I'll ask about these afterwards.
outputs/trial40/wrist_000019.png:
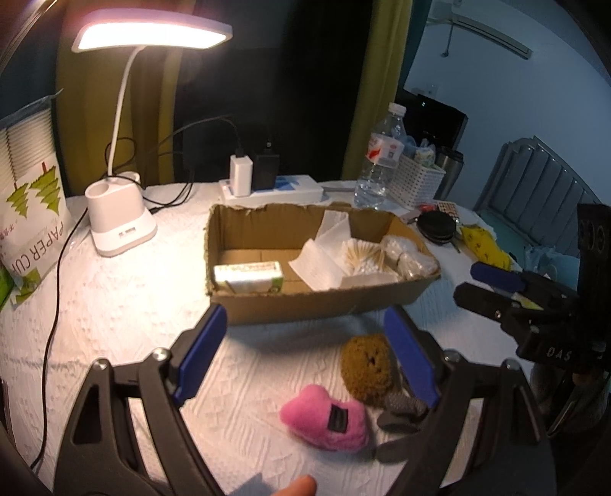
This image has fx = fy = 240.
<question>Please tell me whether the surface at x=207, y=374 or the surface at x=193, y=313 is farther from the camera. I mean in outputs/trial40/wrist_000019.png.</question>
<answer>The surface at x=193, y=313</answer>
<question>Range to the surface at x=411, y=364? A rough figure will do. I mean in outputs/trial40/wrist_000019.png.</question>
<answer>0.08 m</answer>
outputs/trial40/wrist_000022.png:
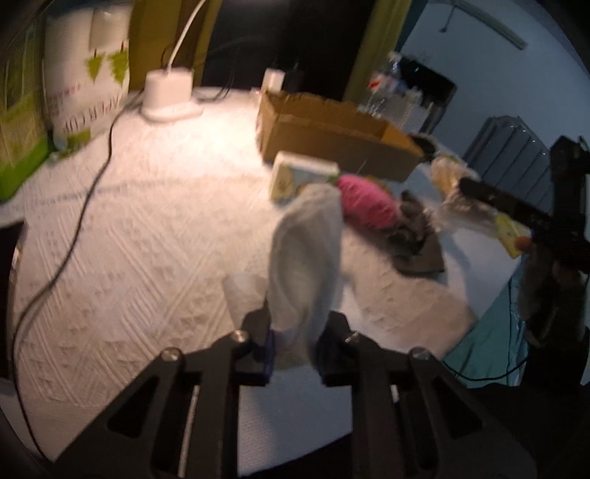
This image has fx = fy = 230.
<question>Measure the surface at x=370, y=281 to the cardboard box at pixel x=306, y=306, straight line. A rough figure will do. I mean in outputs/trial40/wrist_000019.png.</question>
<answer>0.07 m</answer>
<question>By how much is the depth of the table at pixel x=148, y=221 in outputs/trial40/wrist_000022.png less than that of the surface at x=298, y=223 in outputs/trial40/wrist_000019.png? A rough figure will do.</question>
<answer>0.13 m</answer>
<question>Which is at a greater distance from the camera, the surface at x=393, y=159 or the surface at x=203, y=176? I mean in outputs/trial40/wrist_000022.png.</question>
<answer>The surface at x=393, y=159</answer>
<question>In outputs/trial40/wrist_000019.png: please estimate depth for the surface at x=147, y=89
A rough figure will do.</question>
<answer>0.32 m</answer>
